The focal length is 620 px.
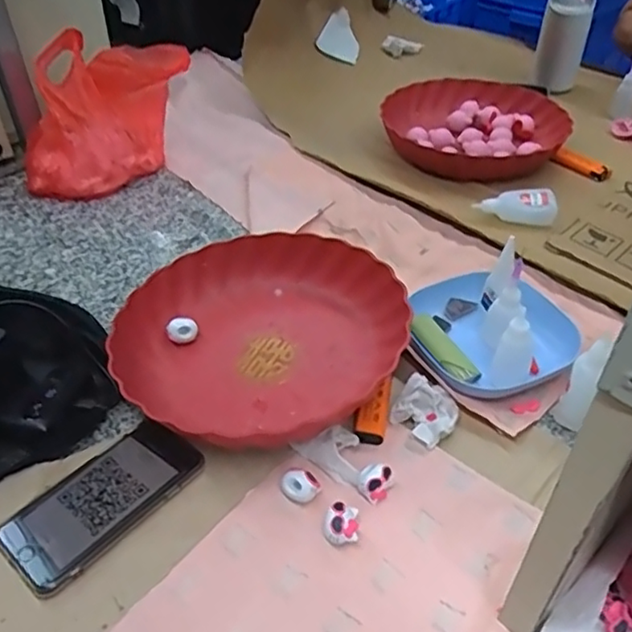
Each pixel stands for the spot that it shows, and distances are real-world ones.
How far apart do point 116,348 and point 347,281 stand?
22.0 cm

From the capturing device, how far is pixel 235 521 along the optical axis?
1.433 ft

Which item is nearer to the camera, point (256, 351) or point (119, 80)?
point (256, 351)

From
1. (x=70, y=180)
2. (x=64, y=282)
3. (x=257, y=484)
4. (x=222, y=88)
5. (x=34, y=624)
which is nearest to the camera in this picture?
(x=34, y=624)

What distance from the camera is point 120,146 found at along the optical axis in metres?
0.86

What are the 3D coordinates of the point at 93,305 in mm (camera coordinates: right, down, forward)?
(-226, -10, 630)

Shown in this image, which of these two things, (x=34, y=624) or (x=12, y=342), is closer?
(x=34, y=624)

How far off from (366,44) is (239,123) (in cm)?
33.9

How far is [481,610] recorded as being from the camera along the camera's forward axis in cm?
38.4

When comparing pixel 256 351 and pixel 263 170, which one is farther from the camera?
pixel 263 170

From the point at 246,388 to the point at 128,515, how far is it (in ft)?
0.45

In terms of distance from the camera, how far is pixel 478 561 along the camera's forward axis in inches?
16.08

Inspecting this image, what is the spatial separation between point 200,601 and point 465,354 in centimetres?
29.9

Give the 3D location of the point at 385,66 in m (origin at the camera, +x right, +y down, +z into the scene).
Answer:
(0.130, -0.468, 1.162)

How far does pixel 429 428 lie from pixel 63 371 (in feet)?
0.99

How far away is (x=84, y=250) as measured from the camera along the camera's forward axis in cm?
70.1

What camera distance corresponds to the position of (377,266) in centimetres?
56.3

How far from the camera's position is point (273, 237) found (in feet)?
2.04

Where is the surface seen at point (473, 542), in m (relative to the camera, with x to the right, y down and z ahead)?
(0.106, 0.153, 0.419)

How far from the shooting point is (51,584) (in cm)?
40.1

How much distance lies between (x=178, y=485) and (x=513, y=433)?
0.26 metres

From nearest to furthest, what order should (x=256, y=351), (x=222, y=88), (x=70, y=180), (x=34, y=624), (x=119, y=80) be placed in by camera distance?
(x=34, y=624)
(x=256, y=351)
(x=70, y=180)
(x=119, y=80)
(x=222, y=88)

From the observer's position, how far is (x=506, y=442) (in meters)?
0.49
